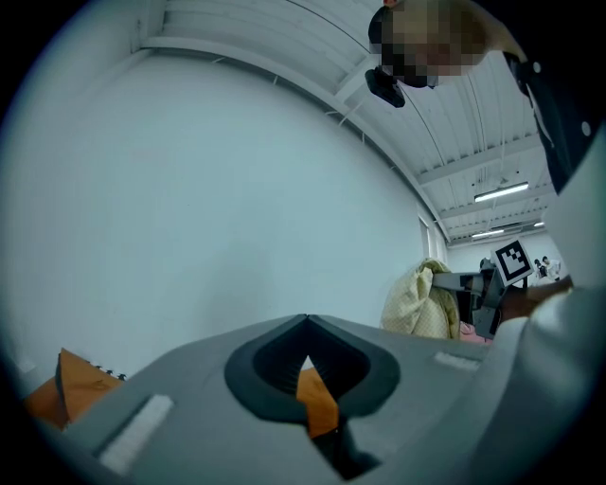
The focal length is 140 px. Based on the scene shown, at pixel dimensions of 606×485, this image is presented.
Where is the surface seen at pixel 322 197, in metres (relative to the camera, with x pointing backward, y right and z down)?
(-0.852, 0.118, -0.286)

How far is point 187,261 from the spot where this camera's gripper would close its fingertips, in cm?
55.0

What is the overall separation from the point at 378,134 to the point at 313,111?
0.729 meters

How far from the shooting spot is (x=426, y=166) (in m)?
1.584

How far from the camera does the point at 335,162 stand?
99.3cm

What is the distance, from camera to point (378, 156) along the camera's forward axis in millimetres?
1482

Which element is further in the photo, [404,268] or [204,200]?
[404,268]

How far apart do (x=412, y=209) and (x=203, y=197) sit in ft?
8.031

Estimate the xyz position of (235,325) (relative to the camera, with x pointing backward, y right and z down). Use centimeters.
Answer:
(-49.7, -27.2, 32.7)

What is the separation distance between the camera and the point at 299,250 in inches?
27.99

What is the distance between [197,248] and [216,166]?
14.96 inches

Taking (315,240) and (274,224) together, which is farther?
(315,240)

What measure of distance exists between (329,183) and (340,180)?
126 mm

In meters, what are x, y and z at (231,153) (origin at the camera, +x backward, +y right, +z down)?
(-0.591, -0.351, -0.442)

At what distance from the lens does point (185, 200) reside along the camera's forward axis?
0.464 metres

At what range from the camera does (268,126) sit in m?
0.729

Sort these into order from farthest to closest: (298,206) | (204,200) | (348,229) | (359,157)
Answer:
(359,157) > (348,229) > (298,206) > (204,200)

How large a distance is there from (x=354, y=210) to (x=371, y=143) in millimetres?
1147

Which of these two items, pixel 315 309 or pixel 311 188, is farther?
pixel 311 188

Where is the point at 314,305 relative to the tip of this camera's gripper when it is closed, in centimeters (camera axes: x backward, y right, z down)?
(-59.3, 5.2, 26.5)

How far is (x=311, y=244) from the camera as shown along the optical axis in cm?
75.4

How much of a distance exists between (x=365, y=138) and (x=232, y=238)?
1.765 meters

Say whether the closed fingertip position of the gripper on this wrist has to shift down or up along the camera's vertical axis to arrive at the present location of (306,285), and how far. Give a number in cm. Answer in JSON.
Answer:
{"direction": "down", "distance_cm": 15.5}

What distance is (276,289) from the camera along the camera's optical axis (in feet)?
2.014

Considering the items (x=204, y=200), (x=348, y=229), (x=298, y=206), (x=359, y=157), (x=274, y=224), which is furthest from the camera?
(x=359, y=157)

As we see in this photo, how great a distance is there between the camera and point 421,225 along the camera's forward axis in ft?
7.497

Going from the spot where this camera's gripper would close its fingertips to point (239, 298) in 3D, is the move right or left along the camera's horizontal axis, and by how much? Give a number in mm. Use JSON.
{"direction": "left", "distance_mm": 265}
